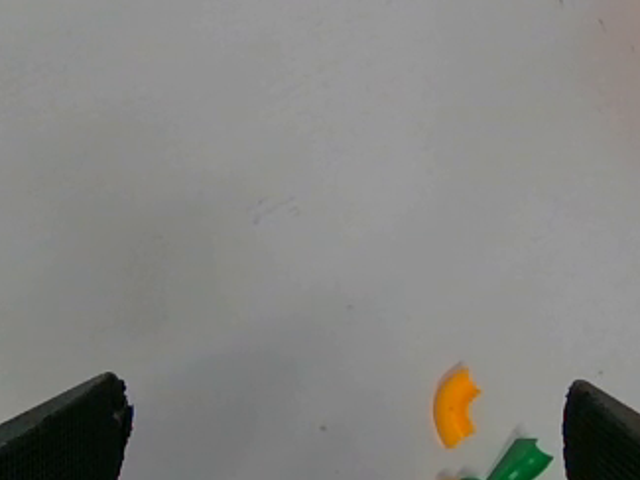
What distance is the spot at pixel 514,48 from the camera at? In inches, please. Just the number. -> 19.3
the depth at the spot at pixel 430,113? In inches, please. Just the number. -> 17.8
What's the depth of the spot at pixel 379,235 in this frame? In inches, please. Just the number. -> 16.5
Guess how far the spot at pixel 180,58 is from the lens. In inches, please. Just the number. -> 15.9
